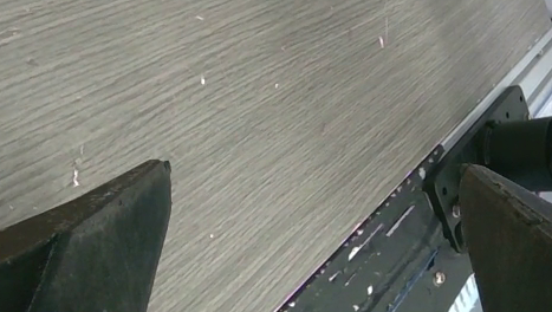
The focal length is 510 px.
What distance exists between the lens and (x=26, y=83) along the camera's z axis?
0.689 feet

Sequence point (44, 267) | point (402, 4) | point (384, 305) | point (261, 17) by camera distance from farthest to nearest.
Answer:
point (402, 4)
point (384, 305)
point (261, 17)
point (44, 267)

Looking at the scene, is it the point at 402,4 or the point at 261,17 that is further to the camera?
the point at 402,4

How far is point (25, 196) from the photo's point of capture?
0.208 m

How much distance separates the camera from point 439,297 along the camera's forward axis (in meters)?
0.378

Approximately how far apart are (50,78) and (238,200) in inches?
4.23

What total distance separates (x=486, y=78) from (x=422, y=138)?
0.131m

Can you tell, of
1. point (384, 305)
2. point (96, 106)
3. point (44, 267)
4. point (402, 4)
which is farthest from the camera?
point (402, 4)

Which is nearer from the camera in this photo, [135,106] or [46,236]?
[46,236]

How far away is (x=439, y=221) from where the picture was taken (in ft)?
1.274

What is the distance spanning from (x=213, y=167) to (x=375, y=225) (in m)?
0.133

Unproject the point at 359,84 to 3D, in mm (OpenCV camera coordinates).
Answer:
(58, -49, 344)

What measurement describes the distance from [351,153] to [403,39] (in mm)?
111

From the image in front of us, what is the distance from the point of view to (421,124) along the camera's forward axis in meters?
0.388

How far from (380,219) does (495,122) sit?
0.173 metres

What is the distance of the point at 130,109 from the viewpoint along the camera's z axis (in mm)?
237

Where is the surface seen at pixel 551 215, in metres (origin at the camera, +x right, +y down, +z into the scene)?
(0.055, 0.012, 0.098)

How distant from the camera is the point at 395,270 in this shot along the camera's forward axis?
1.153ft

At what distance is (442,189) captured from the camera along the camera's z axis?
0.385 m

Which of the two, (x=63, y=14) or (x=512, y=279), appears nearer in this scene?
(x=512, y=279)

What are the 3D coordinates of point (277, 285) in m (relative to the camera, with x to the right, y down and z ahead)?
(0.001, 0.070, 0.286)

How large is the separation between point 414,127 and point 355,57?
0.257 ft

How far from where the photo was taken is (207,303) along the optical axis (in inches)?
10.12
